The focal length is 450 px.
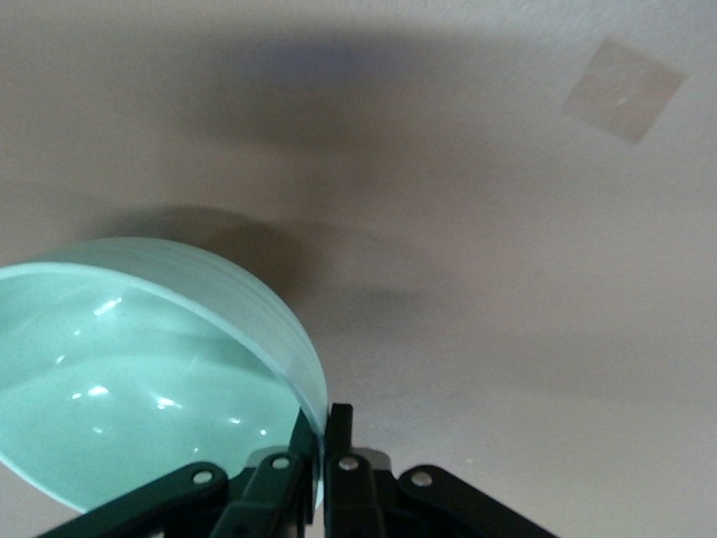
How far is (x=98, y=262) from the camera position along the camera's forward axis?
118mm

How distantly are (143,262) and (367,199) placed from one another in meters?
0.085

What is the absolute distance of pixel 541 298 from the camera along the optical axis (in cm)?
18.7

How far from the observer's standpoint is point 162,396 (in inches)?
7.68

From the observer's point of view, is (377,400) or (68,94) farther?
(377,400)

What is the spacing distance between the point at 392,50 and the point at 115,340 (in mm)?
156

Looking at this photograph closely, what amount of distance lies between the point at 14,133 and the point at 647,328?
27.5cm

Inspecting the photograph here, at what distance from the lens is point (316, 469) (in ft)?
0.453

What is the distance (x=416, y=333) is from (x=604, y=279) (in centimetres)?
8.1

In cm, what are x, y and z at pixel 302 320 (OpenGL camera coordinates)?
(-2.6, -2.4, -20.8)

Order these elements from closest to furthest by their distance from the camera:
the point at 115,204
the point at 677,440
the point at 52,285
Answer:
the point at 52,285 < the point at 115,204 < the point at 677,440

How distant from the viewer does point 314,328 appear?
21.0cm

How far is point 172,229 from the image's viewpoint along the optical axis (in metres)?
0.192

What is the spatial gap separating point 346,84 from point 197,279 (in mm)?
84

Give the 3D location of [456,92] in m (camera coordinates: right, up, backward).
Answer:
(0.034, 0.060, -0.151)

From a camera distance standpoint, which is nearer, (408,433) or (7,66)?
(7,66)

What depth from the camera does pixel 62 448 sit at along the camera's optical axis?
174 millimetres

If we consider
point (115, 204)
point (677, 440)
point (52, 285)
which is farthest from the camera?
point (677, 440)

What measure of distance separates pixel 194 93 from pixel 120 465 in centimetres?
15.4

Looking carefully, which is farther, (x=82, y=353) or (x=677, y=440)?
(x=677, y=440)

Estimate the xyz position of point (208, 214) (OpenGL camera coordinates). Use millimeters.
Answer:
(-63, 23, -186)

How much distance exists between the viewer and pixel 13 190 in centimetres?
19.1

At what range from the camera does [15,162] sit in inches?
7.26
